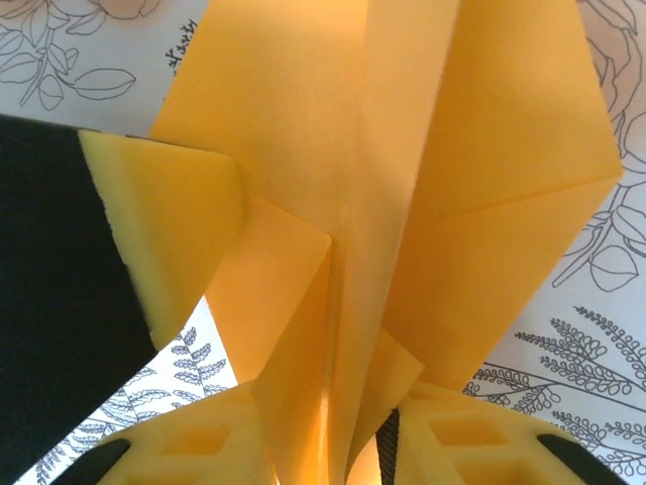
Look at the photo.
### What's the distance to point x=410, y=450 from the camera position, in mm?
It's about 62 mm away.

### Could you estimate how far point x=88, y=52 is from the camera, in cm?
I'd estimate 10.8 cm.

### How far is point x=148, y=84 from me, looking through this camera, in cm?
Approximately 10.5 cm.

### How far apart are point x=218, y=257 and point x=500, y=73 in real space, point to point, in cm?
Around 6.8 cm, point to point.

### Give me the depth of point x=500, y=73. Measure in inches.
Estimated at 3.1 in.

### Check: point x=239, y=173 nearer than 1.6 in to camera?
No

